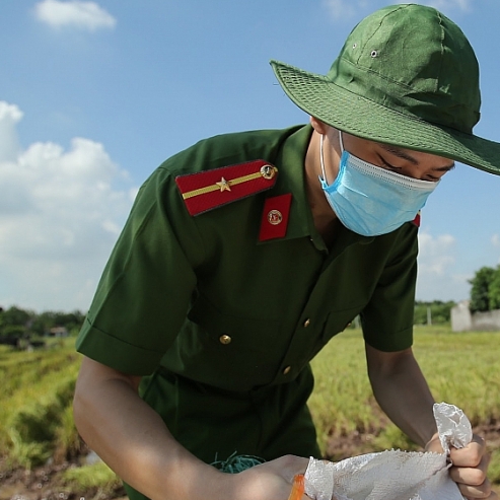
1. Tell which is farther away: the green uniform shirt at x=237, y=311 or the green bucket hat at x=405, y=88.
the green uniform shirt
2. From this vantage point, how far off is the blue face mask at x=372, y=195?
81.6 centimeters
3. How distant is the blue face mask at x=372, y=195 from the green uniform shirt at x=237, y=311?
23.2 centimeters
